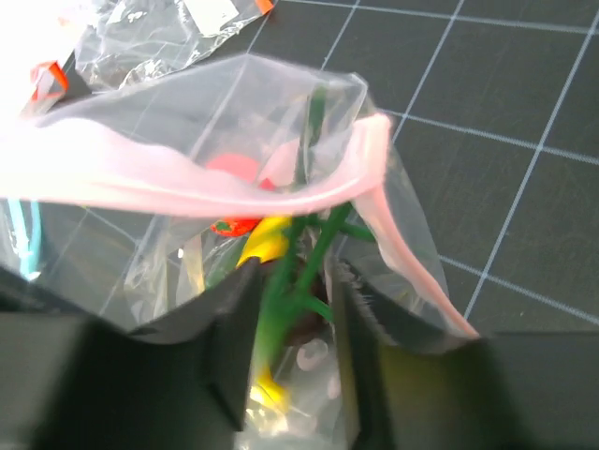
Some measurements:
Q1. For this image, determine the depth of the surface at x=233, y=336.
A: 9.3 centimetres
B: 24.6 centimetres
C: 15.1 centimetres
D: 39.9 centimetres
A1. A

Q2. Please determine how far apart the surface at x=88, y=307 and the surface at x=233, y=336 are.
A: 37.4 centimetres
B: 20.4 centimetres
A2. A

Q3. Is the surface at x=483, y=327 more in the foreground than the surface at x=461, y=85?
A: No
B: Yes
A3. B

